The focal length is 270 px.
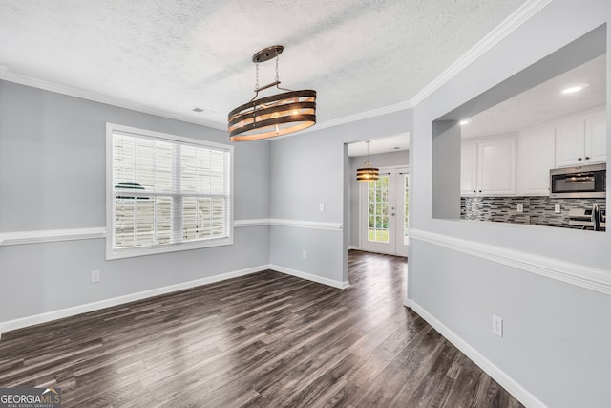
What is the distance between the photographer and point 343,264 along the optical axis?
4.24 m

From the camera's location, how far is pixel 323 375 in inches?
82.4

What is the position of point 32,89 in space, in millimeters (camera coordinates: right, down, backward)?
(-2928, -1231, -2910)

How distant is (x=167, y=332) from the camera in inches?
110

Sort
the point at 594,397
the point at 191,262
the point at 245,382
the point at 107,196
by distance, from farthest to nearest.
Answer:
the point at 191,262, the point at 107,196, the point at 245,382, the point at 594,397

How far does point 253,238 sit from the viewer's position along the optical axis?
16.6ft

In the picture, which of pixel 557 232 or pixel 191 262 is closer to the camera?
pixel 557 232

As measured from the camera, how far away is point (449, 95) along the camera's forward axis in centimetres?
263

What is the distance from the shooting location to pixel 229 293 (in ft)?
12.8

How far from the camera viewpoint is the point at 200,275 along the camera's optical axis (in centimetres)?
430

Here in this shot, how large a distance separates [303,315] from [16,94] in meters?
3.90

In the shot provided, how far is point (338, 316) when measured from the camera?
318 cm

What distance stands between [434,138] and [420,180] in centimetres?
52

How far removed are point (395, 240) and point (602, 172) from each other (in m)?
3.89

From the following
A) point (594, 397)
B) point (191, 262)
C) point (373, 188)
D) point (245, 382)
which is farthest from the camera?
point (373, 188)

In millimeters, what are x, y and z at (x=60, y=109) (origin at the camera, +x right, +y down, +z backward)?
(-2780, -1073, -3076)

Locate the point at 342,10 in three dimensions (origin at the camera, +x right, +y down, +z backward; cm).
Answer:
(24, -127, -179)

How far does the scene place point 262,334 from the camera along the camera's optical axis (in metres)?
2.73

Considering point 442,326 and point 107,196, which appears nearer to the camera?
point 442,326

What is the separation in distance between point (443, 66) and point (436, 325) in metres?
2.56

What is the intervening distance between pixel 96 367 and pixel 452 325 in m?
3.11

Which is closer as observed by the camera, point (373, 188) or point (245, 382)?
point (245, 382)

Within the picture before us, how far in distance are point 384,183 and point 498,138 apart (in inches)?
105
